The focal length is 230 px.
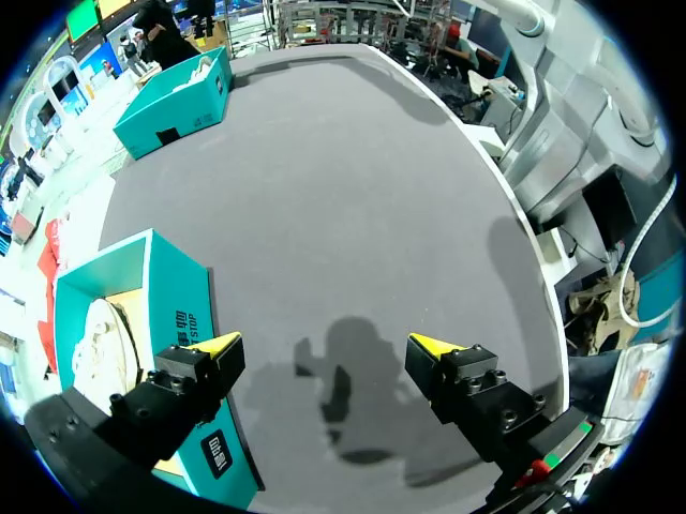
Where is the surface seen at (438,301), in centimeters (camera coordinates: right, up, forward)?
(15.2, -6.7, 30.8)

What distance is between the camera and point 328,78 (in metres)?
0.539

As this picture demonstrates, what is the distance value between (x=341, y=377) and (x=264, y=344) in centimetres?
11.2

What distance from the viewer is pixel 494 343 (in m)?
0.282

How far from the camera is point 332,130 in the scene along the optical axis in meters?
0.433

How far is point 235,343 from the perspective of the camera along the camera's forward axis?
9.8 centimetres

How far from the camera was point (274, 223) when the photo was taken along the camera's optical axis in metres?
0.346

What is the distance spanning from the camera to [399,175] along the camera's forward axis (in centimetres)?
39.1

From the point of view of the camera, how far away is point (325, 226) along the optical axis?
347 millimetres

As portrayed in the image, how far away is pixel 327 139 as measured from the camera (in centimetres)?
42.1

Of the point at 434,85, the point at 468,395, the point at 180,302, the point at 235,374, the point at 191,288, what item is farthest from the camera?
the point at 434,85

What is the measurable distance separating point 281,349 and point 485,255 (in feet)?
1.191

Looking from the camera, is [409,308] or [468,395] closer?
[468,395]

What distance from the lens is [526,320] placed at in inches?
11.60

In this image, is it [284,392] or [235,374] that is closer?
[235,374]

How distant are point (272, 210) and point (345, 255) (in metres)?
0.140

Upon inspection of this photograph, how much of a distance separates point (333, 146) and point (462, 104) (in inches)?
93.90

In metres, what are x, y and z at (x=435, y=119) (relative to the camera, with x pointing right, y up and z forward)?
(0.264, 0.365, 0.481)

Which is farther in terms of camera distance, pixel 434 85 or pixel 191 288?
pixel 434 85

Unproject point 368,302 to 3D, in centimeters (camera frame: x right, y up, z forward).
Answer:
(4.4, -6.3, 30.6)

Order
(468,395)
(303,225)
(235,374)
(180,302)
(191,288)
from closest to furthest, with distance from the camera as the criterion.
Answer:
(468,395)
(235,374)
(180,302)
(191,288)
(303,225)

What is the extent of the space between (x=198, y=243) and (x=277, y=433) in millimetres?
318

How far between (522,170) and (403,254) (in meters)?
0.628
